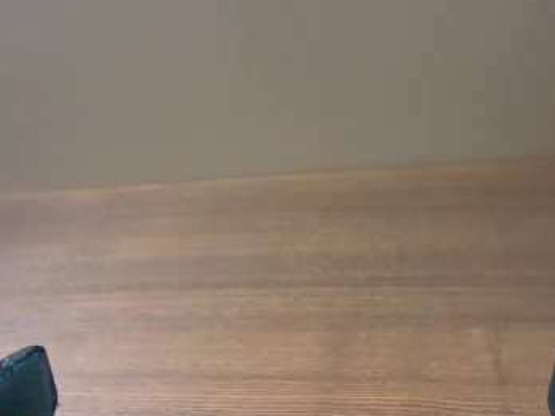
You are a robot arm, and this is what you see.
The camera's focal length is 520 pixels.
Depth check: which is nearer the camera, pixel (118,365) or pixel (144,219)?
Answer:
Pixel (118,365)
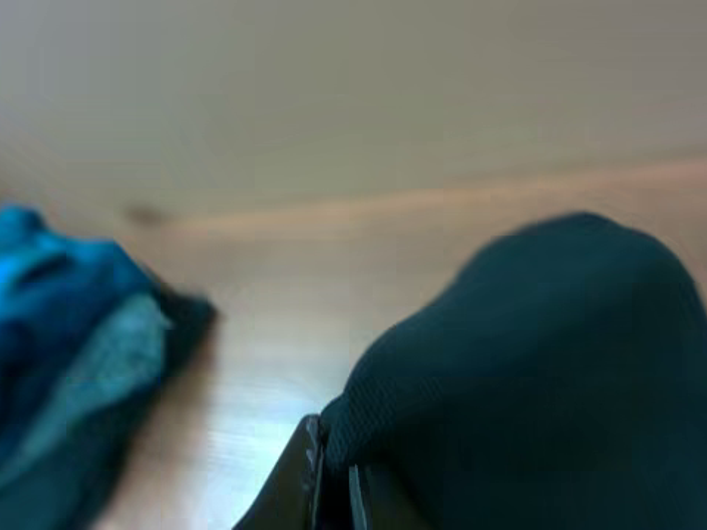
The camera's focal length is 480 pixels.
Depth check: which is nearer the camera, pixel (307,24) or pixel (389,271)?
Answer:
Pixel (307,24)
